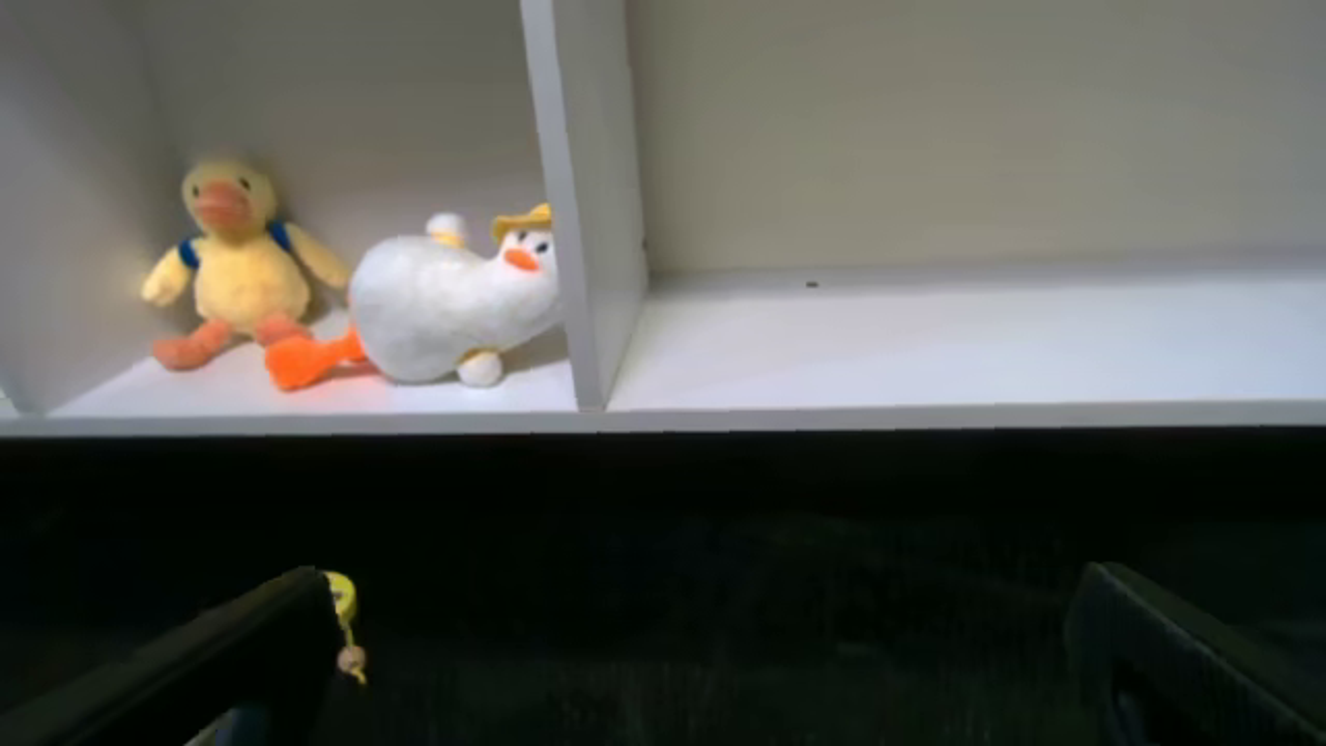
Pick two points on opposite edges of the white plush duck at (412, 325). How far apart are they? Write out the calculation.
Actual span ≈ 7.6 cm
Edges: (405, 236), (418, 383)
Apparent span = √((418 − 405)² + (383 − 236)²) = 148 px
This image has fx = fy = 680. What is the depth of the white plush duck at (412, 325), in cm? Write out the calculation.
Distance = focal length × actual span ÷ apparent span = 680 × 7.6 ÷ 148 = 34.9 cm
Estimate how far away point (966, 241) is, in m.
0.471
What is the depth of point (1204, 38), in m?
0.407
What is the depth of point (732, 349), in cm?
37.4
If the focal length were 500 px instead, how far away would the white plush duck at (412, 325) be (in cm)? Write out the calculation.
Distance = focal length × actual span ÷ apparent span = 500 × 7.6 ÷ 148 = 25.7 cm
